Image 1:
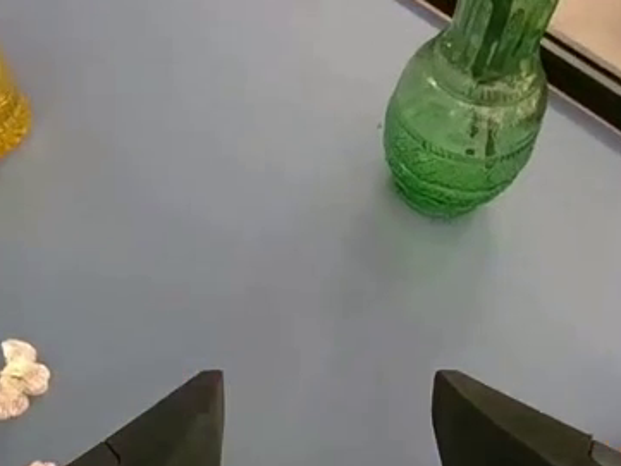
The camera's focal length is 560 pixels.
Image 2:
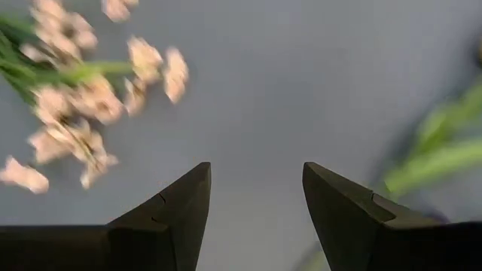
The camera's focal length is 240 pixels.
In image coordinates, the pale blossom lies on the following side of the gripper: left.
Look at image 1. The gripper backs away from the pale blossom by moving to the right.
